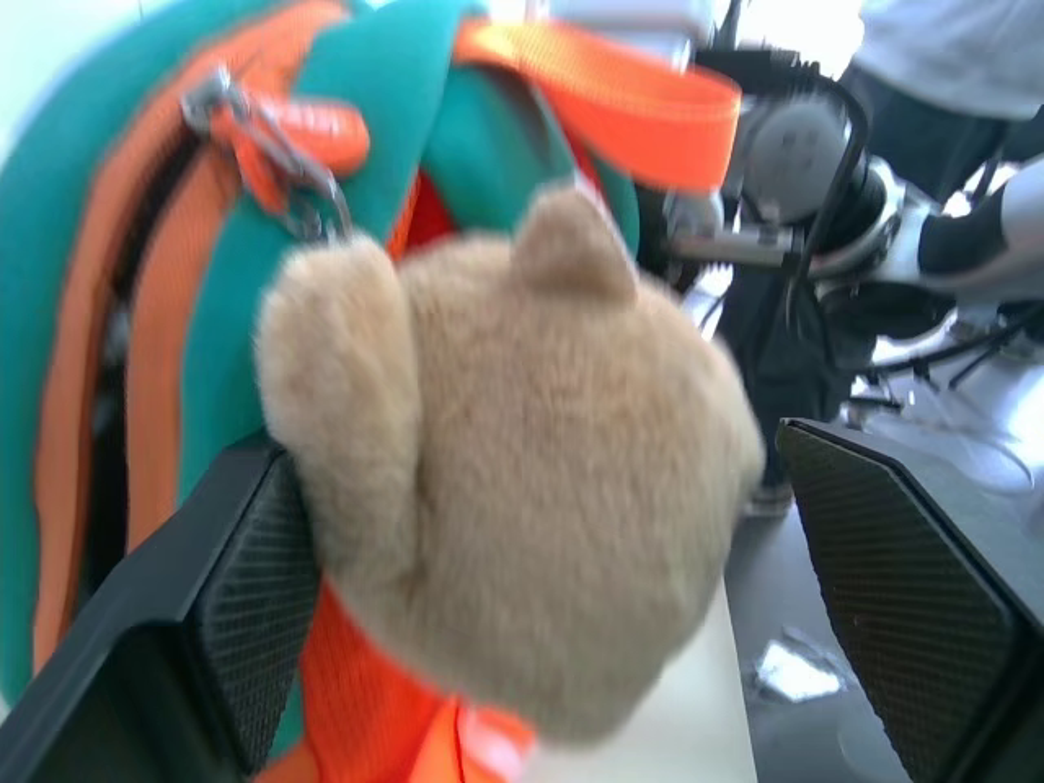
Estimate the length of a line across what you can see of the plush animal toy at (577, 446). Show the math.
Actual size ≈ 6.4 cm
Edge pixels: (317, 546), (742, 383)
Apparent size = √((742 − 317)² + (546 − 383)²) = 455 px
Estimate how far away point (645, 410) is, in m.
0.084
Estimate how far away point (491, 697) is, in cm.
8.0
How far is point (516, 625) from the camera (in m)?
0.079
